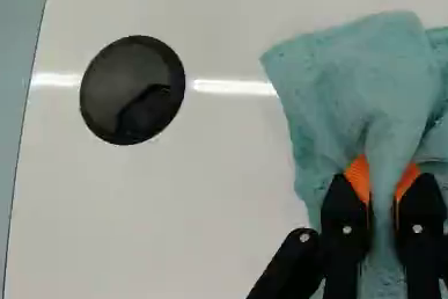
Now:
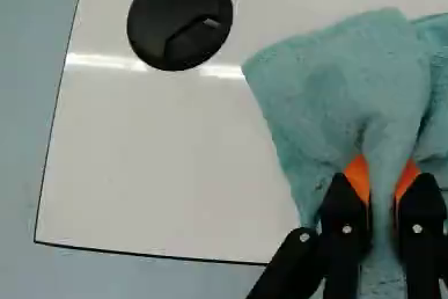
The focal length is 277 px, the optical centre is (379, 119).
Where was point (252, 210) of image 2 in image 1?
[211, 289]
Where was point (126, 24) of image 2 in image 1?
[79, 98]
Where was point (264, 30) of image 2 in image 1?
[218, 99]
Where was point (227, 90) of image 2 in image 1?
[181, 164]
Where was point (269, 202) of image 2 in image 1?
[227, 280]
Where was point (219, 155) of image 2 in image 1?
[175, 233]
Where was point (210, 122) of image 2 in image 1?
[165, 198]
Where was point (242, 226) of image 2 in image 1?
out of view
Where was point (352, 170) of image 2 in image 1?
moved
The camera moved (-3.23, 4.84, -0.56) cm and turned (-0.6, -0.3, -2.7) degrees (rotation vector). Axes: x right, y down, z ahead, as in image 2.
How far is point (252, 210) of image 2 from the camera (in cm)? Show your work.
Same point in image 1: (211, 289)
Lens distortion: small
Corrected for the turn = (211, 289) rotated by (0.6, 0.3, 2.7) degrees = (206, 277)
Parallax in y = 277 − 210 = 67 px
Pixels from centre = 277 − 119 = 158 px
Depth = (focal length × move down − pixels from centre × move ahead) ÷ parallax = (277 × 4.84 − 158 × (-0.56)) ÷ 67 = (1340.68 − (-88.48)) ÷ 67 = 1429.16 ÷ 67 = 21.3 cm
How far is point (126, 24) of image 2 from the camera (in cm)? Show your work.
Same point in image 1: (79, 98)
Lens distortion: too large to triangulate
Estimated depth ≈ 22.8 cm
